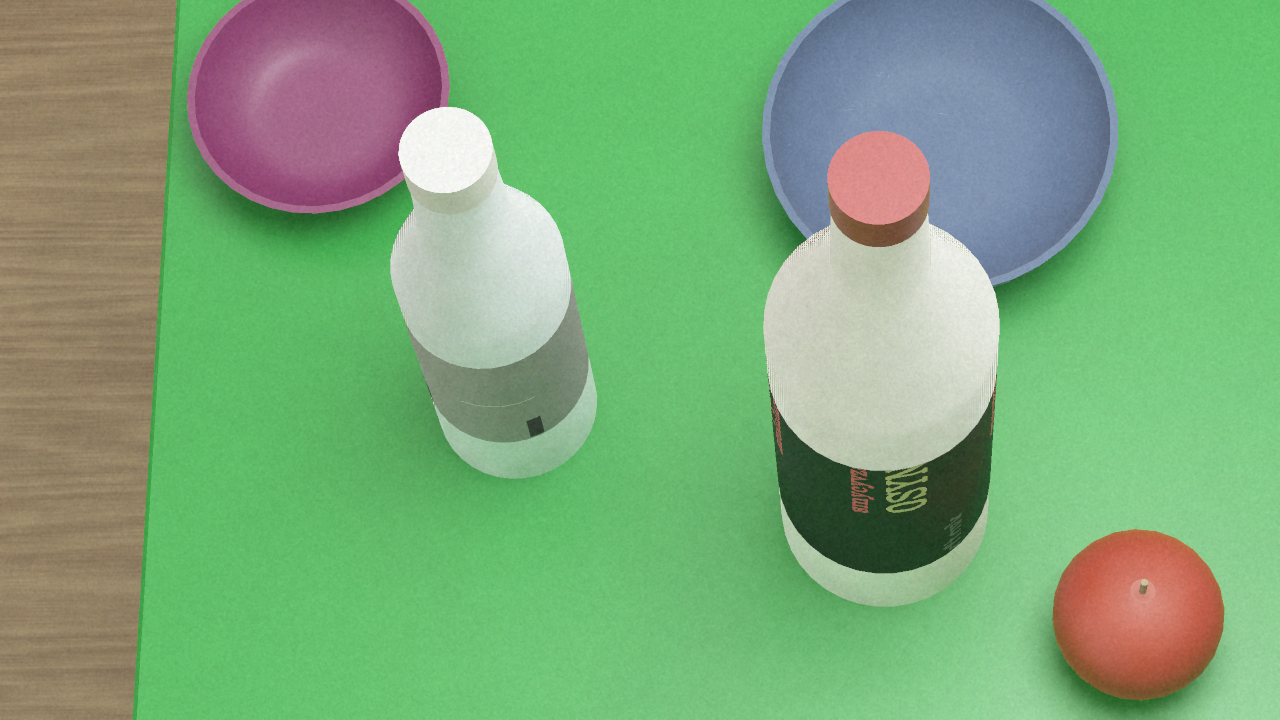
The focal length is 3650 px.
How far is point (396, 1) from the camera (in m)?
1.409
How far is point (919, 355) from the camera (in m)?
1.140
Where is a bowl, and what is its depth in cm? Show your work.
Position in the image: (313, 98)
Opposite edges: (187, 106), (447, 106)
Apparent span = 447 - 187 = 260 px
Physical span ≈ 10.0 cm
Depth = focal length × physical span / apparent span = 3650 × 10.0 / 260 = 140.4 cm
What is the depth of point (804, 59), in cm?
138.9
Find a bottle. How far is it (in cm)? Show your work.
Position in the image: (882, 385)
Opposite edges: (767, 369), (996, 369)
Apparent span = 996 - 767 = 229 px
Physical span ≈ 7.3 cm
Depth = focal length × physical span / apparent span = 3650 × 7.3 / 229 = 116.4 cm
